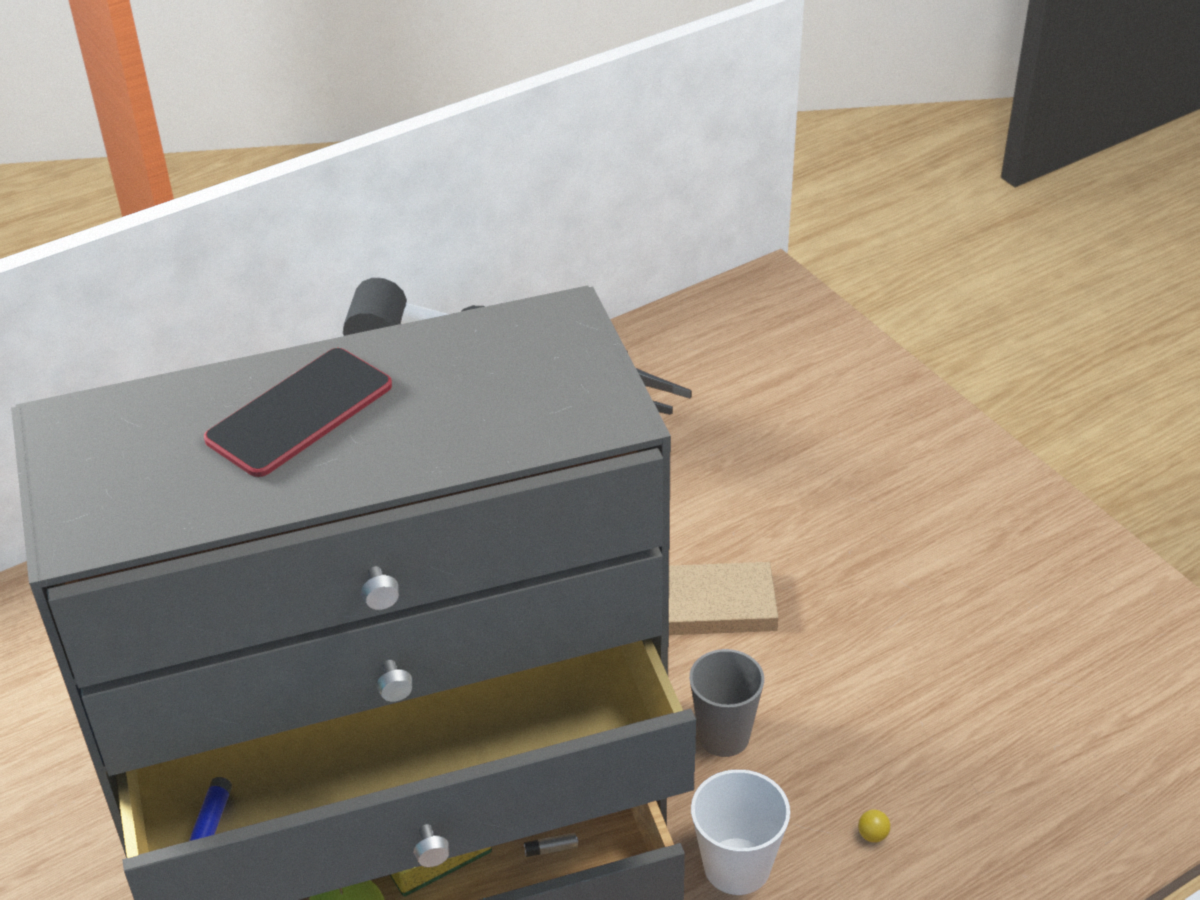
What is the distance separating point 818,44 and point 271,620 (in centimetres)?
317.1

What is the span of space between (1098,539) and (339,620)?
100.0cm

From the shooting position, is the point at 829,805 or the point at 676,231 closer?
the point at 829,805

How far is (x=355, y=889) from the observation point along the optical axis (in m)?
1.562

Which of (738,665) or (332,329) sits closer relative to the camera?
(738,665)

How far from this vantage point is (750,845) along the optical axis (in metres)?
1.672

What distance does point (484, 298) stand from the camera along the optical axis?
2.134m

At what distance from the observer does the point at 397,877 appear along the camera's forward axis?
5.305 feet

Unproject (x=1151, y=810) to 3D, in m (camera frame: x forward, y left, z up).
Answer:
(1.697, -0.536, -0.351)

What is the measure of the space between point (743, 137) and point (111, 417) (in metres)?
1.106

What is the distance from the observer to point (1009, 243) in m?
3.870

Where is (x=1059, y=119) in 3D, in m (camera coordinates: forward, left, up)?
(3.965, -1.044, 0.751)

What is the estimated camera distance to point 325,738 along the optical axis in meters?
1.504

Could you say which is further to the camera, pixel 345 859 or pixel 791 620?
pixel 791 620

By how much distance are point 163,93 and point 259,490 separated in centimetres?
305.2

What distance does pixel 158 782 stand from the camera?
1473 millimetres

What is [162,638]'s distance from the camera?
1.272 m

